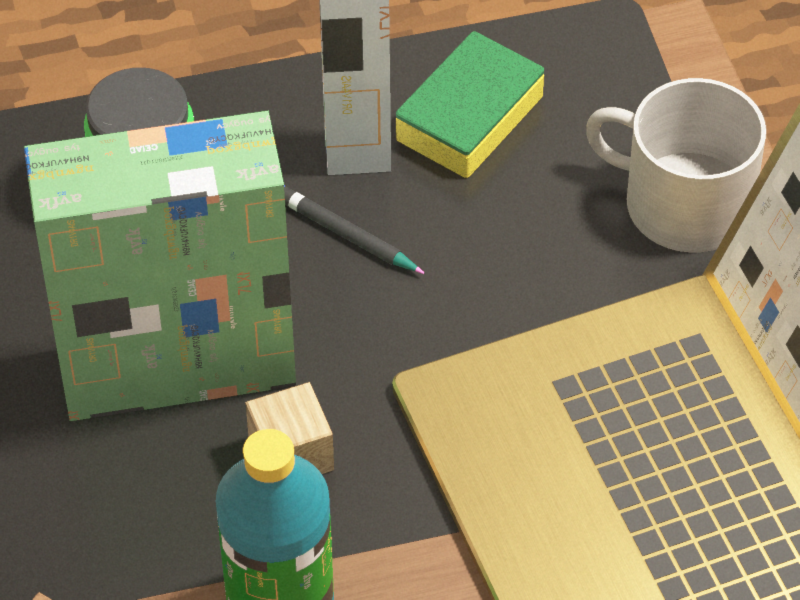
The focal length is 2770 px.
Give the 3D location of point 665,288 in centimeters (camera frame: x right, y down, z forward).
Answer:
(18.5, -0.8, 193.0)

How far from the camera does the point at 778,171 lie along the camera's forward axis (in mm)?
1851

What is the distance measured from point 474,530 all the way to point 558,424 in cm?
10.2

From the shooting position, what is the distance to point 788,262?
1.849 m

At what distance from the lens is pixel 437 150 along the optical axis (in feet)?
6.568

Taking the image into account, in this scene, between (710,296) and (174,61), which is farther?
(174,61)

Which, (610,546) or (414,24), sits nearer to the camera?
(610,546)

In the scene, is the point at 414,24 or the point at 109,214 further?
the point at 414,24

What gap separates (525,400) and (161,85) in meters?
0.339

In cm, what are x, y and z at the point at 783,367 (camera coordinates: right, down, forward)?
(25.8, 4.5, 186.3)

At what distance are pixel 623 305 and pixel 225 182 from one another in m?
0.339

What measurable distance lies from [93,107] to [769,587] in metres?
0.570

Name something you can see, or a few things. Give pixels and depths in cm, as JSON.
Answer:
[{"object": "marker", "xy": [347, 230], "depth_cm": 196.4}, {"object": "bottle", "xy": [274, 524], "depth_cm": 166.9}]

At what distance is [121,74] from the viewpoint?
6.374 ft

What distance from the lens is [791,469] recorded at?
6.034 feet

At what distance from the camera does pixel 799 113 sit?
1826 mm

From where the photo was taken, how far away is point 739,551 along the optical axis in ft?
5.909

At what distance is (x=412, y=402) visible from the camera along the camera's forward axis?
187.3 cm
